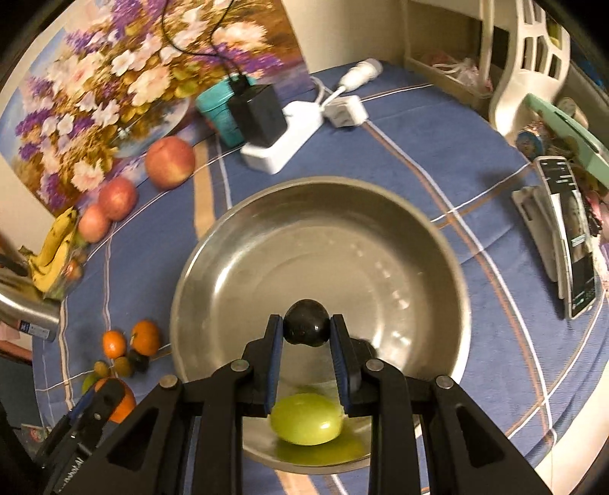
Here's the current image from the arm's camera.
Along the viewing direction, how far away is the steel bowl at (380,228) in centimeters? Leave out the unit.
18.8
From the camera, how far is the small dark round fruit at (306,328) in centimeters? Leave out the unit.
11.5
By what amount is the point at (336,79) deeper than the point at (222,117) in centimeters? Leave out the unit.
7.8
